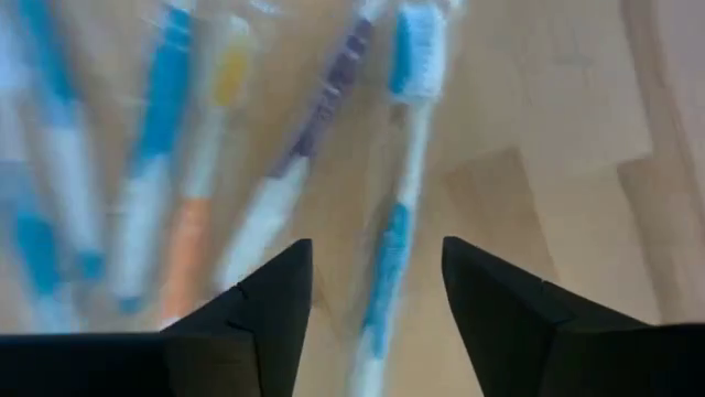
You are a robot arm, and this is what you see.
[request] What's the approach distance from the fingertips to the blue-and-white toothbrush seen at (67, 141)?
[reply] 3.6 cm
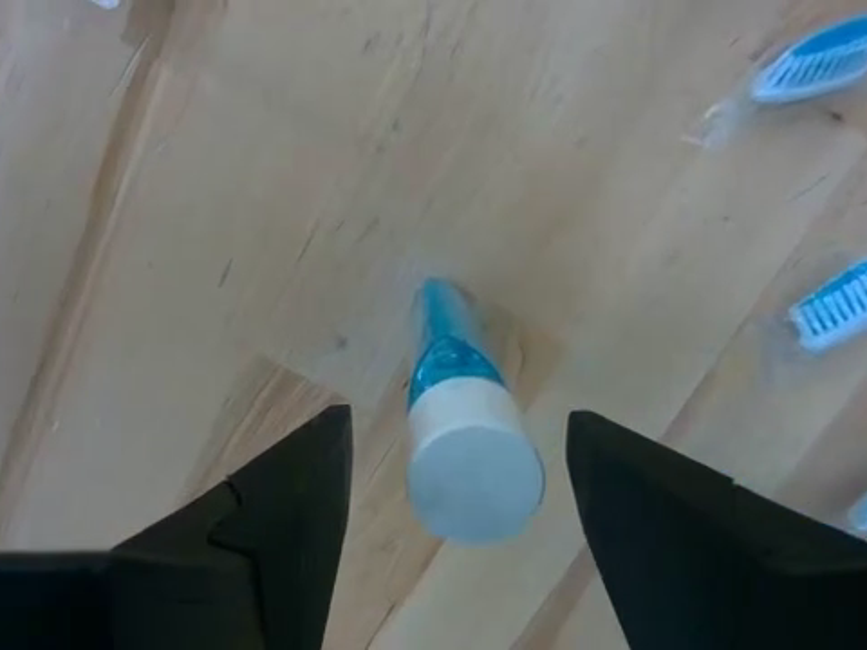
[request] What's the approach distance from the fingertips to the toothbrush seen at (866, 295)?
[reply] 5.8 cm
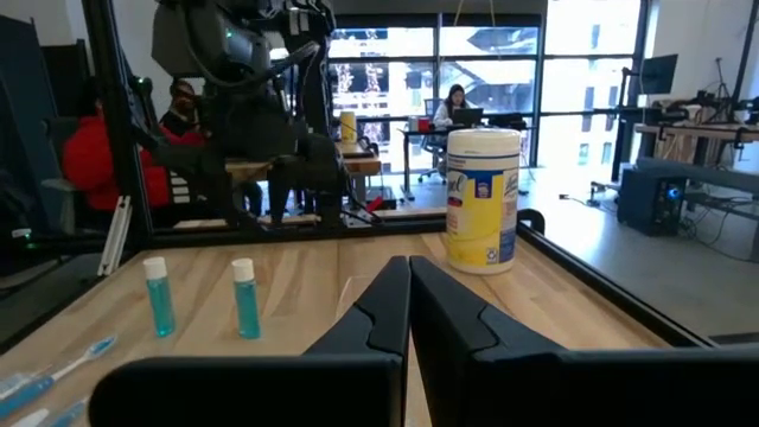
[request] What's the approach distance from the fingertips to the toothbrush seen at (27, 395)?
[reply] 17.6 cm
